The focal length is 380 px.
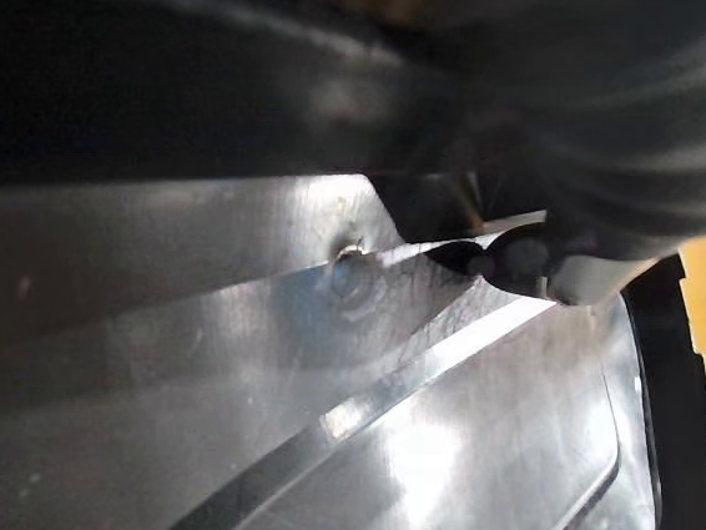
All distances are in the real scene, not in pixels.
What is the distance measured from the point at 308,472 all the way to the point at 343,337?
0.095 feet

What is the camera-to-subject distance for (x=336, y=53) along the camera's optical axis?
0.163 feet

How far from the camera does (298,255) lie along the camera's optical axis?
7.7 cm

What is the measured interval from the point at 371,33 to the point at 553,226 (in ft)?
0.167

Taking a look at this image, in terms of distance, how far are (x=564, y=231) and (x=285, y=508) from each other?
0.077 metres

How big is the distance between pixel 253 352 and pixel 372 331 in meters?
0.029

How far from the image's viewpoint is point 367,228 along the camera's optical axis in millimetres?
86

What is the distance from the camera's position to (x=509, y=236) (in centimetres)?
9.4

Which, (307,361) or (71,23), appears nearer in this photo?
(71,23)

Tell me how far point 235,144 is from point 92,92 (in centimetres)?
1.9

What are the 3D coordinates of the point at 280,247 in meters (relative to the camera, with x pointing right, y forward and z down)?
(-0.014, 0.075, -0.003)

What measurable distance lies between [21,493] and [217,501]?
0.095ft

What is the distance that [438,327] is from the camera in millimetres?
101

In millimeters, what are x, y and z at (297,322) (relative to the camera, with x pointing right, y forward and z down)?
(-12, 78, 12)

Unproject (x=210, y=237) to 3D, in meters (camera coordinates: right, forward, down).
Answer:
(-0.025, 0.066, -0.005)

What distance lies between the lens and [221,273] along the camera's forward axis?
67 mm

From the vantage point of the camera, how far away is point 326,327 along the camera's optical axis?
8.2 cm

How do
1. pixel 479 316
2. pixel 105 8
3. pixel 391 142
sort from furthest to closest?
pixel 479 316 → pixel 391 142 → pixel 105 8

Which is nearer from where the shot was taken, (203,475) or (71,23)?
(71,23)

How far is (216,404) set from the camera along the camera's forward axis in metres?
0.067

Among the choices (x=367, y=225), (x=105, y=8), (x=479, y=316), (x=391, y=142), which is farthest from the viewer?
(x=479, y=316)

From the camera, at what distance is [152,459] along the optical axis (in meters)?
0.061

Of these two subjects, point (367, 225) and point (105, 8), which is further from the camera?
point (367, 225)
